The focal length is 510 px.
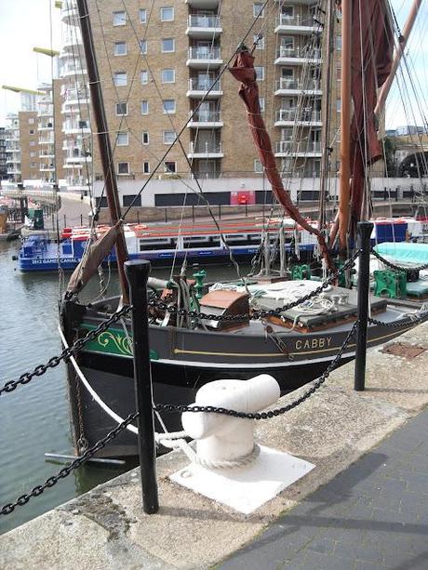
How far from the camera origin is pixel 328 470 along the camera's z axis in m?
3.13

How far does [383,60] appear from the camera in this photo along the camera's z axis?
42.3 feet

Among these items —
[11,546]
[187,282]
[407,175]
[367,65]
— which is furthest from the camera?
[407,175]

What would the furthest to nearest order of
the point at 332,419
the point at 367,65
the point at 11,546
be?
the point at 367,65
the point at 332,419
the point at 11,546

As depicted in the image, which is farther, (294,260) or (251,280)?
(294,260)

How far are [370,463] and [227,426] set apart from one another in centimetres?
98

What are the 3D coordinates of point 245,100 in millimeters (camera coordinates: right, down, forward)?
(595, -3516, 9773)

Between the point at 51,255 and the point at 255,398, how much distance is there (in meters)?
29.8

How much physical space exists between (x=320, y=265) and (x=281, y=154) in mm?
31186

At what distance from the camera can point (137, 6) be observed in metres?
41.3

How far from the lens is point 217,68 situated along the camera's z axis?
43.4 meters

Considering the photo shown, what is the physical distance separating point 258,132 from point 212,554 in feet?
29.4

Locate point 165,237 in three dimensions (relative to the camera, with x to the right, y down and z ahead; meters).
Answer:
(-2.88, -2.80, 30.17)

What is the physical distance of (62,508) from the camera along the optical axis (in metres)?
2.81

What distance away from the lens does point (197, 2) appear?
41875 mm

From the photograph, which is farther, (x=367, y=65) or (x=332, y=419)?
(x=367, y=65)

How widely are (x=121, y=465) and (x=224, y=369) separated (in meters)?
2.55

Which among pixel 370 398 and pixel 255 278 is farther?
pixel 255 278

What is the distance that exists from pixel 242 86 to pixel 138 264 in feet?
25.9

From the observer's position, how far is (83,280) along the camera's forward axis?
8.73m

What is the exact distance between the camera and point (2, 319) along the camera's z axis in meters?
20.7

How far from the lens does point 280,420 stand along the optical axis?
3.80 m

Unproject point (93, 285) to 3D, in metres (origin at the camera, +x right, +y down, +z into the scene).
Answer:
(-6.41, 0.05, 27.23)
